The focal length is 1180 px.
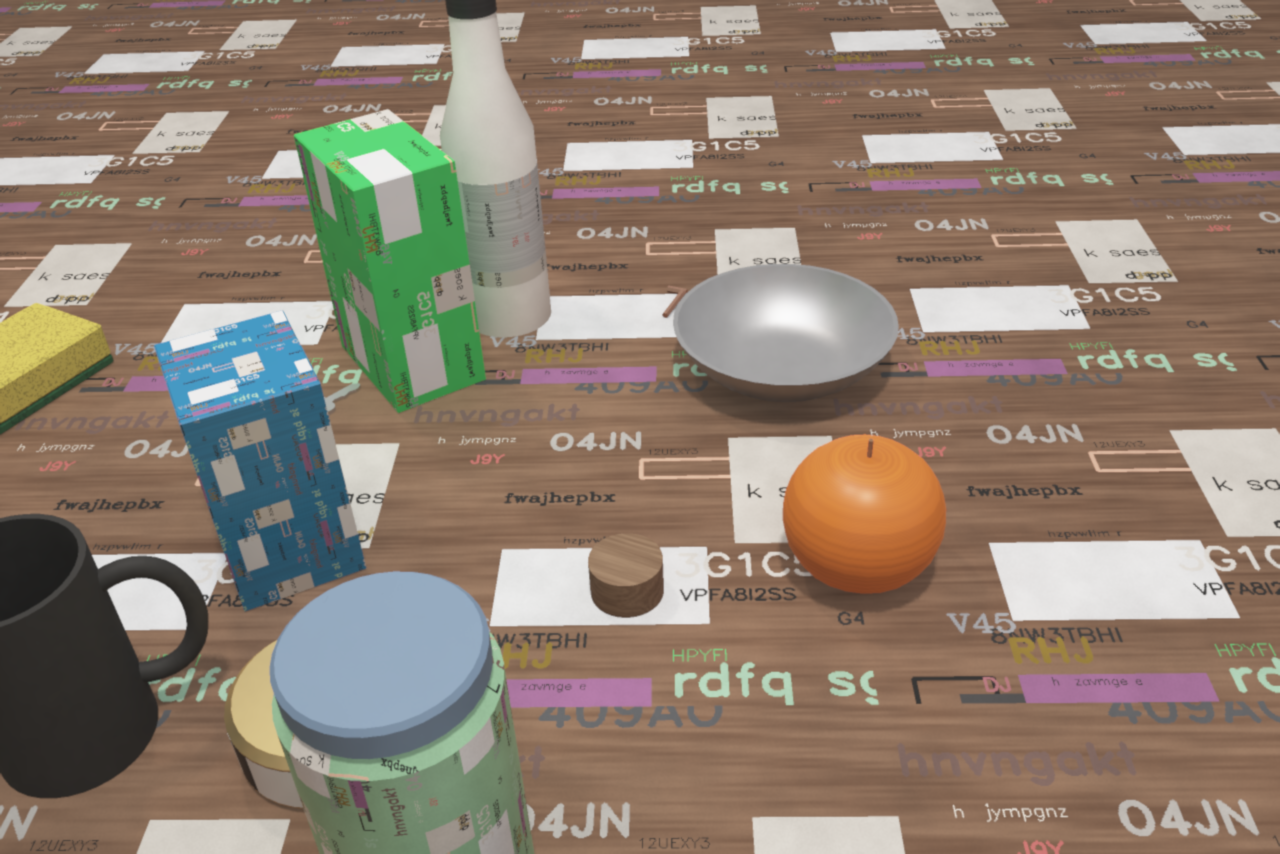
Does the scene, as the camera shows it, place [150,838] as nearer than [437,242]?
Yes

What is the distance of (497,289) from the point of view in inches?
31.15

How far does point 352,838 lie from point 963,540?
0.37 meters

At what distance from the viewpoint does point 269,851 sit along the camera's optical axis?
0.50m

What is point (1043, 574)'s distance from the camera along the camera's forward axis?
616 mm

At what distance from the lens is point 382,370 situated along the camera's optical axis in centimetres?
74.2

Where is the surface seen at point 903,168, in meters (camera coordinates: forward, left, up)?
(0.998, -0.223, 0.219)

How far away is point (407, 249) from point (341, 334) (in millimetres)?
133

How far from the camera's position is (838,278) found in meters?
0.79

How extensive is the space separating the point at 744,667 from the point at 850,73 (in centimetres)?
77.4

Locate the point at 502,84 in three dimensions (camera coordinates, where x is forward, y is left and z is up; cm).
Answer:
(72.5, 8.5, 21.1)

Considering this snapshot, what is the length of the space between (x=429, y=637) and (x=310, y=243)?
1.973 ft

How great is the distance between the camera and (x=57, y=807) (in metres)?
0.53

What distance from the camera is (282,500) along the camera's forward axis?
588 millimetres

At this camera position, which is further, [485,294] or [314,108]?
[314,108]

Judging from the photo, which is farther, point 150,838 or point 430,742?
point 150,838

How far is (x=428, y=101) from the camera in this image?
115.3cm
